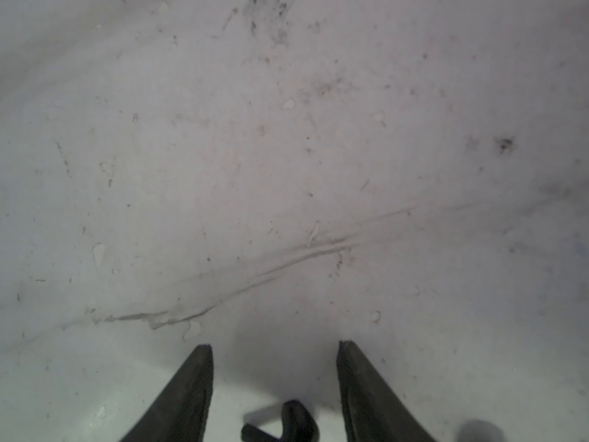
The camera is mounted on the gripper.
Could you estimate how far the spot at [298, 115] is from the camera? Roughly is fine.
About 0.10 m.

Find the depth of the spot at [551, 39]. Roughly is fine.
About 0.09 m.

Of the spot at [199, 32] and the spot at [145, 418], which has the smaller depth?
That would be the spot at [145, 418].

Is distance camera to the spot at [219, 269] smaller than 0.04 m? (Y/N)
N

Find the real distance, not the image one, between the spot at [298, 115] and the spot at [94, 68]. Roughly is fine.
It's about 0.10 m.

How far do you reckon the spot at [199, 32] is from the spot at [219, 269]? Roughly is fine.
Straight line: 0.09 m.

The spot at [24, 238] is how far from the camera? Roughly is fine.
Roughly 0.11 m from the viewpoint.

